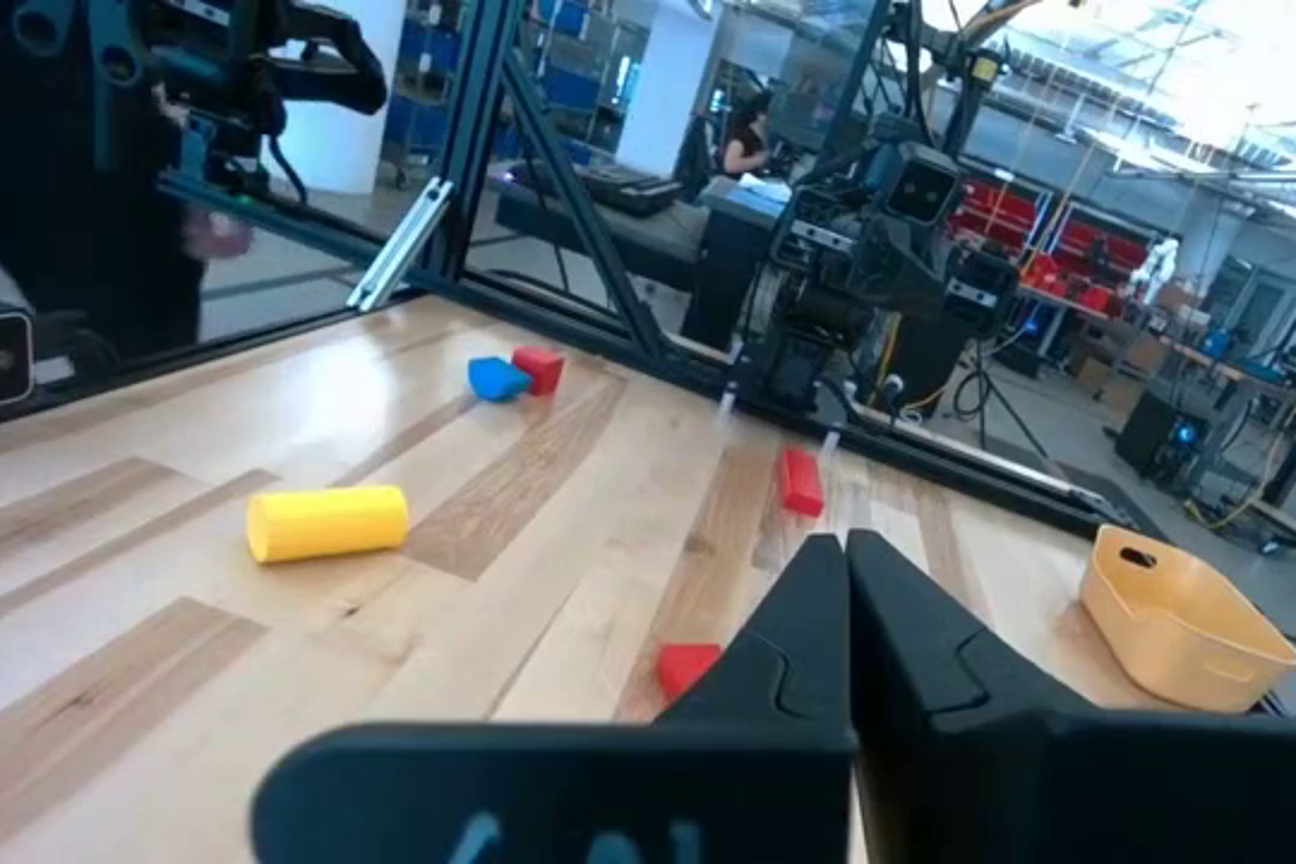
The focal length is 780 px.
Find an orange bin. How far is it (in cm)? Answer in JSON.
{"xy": [1203, 649], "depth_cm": 49.9}
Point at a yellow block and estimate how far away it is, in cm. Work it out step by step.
Position in the image: (339, 519)
Opposite edges: (324, 490), (330, 552)
Size in pixels = √((330 − 324)² + (552 − 490)²) = 62 px
Physical size ≈ 2.8 cm
Depth = focal length × physical size / size in pixels = 780 × 2.8 / 62 = 35.2 cm
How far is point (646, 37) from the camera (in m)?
4.09
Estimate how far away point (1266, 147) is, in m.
3.98
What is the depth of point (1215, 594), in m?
0.61
